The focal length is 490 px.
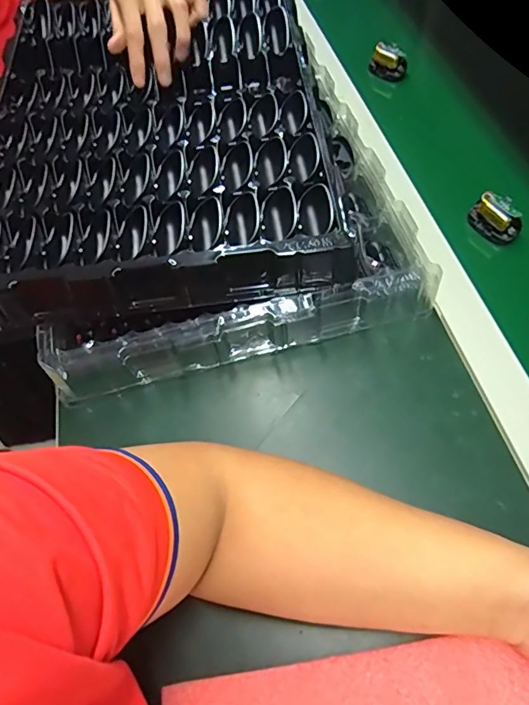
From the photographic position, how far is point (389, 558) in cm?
27.4

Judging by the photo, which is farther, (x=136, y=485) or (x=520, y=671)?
(x=520, y=671)

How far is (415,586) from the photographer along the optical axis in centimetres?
27.3

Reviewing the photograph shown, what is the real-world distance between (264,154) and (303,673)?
42.6cm

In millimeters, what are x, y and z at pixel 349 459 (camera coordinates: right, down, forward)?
(67, 83, 378)

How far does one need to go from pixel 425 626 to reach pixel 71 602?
0.693ft

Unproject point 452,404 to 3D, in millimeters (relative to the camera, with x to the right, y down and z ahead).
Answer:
(153, 42, 394)

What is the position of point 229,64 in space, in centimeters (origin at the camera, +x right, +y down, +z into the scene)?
(-3.9, -32.5, 54.8)

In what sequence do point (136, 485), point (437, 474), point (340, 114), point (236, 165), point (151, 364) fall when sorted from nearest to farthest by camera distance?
point (136, 485)
point (437, 474)
point (151, 364)
point (236, 165)
point (340, 114)

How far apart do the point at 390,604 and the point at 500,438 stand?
0.535 ft

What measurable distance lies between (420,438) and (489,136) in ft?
1.746

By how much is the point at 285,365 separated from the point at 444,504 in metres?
0.168

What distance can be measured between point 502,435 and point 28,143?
507 millimetres

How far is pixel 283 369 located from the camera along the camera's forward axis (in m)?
0.426

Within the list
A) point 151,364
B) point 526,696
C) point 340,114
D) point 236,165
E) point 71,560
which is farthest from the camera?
point 340,114

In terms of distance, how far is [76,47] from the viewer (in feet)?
1.891

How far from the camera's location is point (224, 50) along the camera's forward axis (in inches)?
22.46

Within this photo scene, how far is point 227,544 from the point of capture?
0.290 metres

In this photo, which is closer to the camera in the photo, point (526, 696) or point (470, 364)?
point (526, 696)

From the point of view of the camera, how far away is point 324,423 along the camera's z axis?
0.396m

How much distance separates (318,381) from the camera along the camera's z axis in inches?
16.47

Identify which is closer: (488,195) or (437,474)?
(437,474)

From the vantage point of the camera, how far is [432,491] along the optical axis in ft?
1.182
